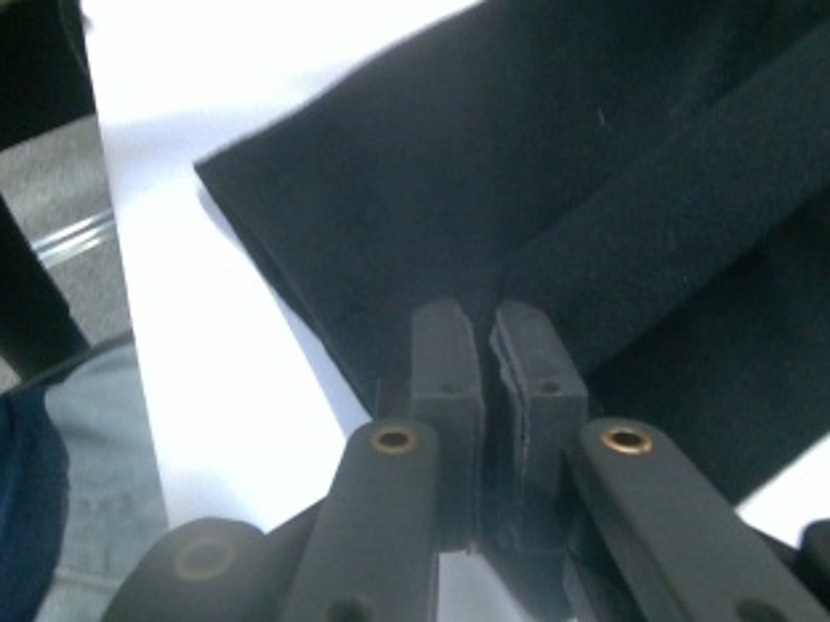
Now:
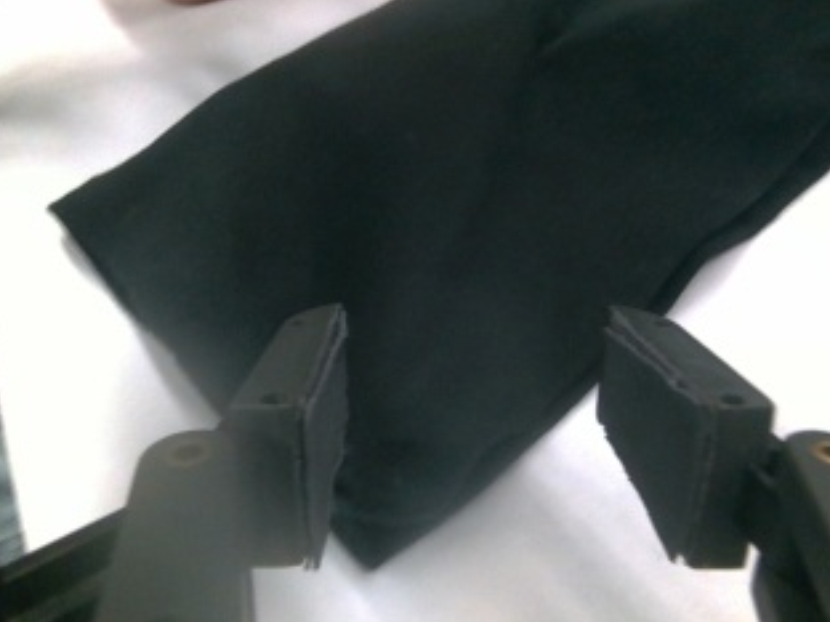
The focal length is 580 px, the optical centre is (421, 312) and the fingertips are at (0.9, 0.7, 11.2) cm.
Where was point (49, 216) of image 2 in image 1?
[196, 173]
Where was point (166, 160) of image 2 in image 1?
[317, 132]
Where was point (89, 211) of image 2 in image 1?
[240, 175]
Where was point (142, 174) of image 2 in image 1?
[294, 143]
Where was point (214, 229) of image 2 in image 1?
[365, 202]
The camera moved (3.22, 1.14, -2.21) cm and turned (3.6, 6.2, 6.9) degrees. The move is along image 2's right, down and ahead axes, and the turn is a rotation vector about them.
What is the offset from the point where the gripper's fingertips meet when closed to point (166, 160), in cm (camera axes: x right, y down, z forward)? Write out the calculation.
Same point in image 1: (317, 132)
Lens distortion: small
Without the rotation = (317, 132) rotated by (-3.6, -6.2, -6.9) degrees = (234, 184)
Shift in x = 234 − 166 = 68 px
Pixels from centre = 234 − 421 = -187 px
Depth = (focal length × move right − pixels from centre × move ahead) / shift = (580 × 3.22 − (-187) × (-2.21)) / 68 = (1867.6 − 413.27) / 68 = 1454.33 / 68 = 21.4 cm
Right of the camera = (x − centre x) × depth / focal length = (166 − 421) × 21.4 / 580 = -9.4 cm
Down from the camera = (y − centre y) × depth / focal length = (160 − 312) × 21.4 / 580 = -5.6 cm
From the fingertips = (right, down, depth) − fingertips = (-9.4, -5.6, 21.4) − (0.9, 0.7, 11.2) = (-10.3, -6.3, 10.2) cm
If I closed now, would that point be between the fingertips? no
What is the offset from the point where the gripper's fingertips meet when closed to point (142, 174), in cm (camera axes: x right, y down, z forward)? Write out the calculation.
Same point in image 1: (294, 143)
Lens distortion: small
Without the rotation = (294, 143) rotated by (-3.6, -6.2, -6.9) degrees = (211, 198)
Shift in x = 211 − 142 = 69 px
Pixels from centre = 211 − 421 = -210 px
Depth = (focal length × move right − pixels from centre × move ahead) / shift = (580 × 3.22 − (-210) × (-2.21)) / 69 = (1867.6 − 464.1) / 69 = 1403.5 / 69 = 20.3 cm
Right of the camera = (x − centre x) × depth / focal length = (142 − 421) × 20.3 / 580 = -9.8 cm
Down from the camera = (y − centre y) × depth / focal length = (174 − 312) × 20.3 / 580 = -4.8 cm
From the fingertips = (right, down, depth) − fingertips = (-9.8, -4.8, 20.3) − (0.9, 0.7, 11.2) = (-10.7, -5.5, 9.1) cm
If I closed now, would that point be between the fingertips? no
